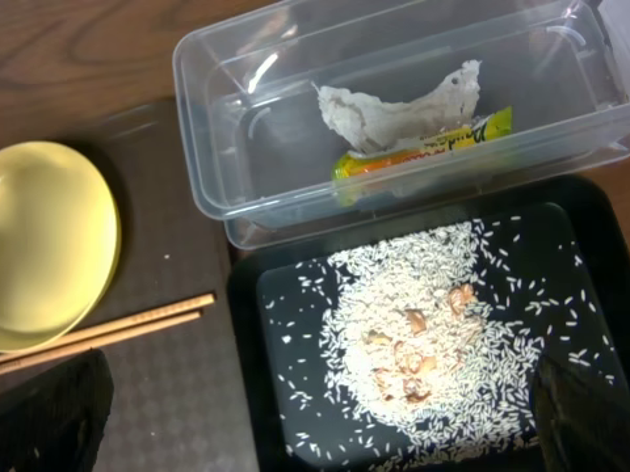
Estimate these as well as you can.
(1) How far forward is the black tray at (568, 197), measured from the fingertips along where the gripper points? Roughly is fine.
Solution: 9 inches
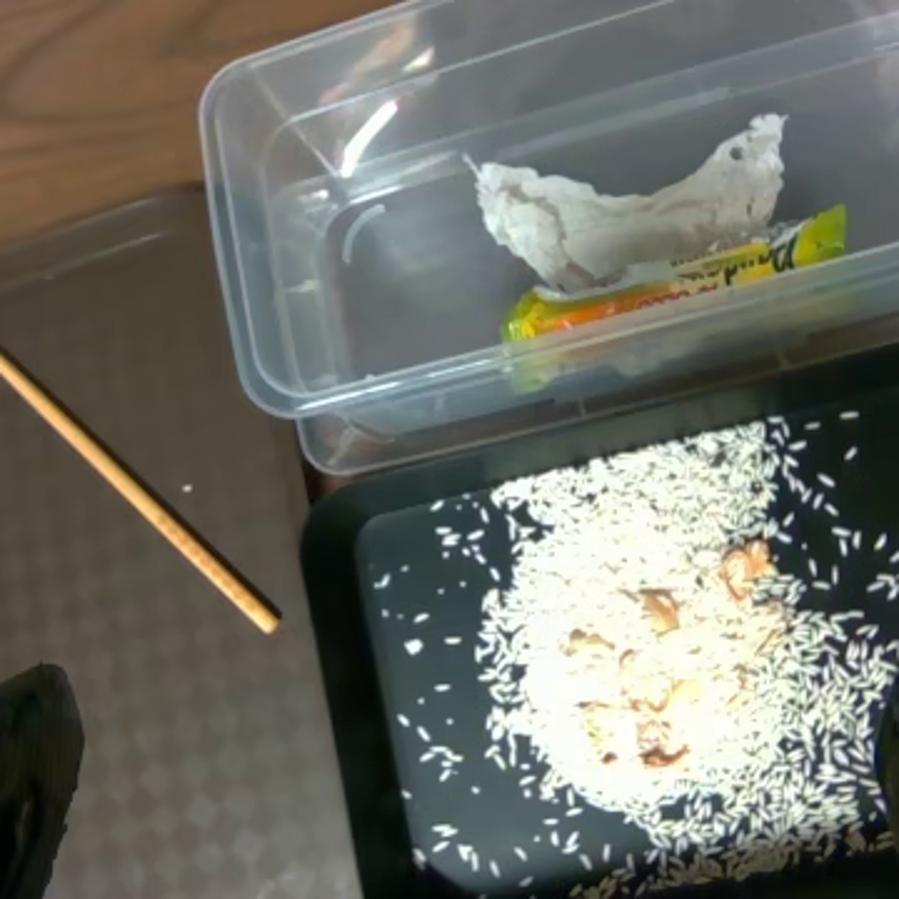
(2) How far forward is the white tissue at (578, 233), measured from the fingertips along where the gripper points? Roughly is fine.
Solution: 10 inches
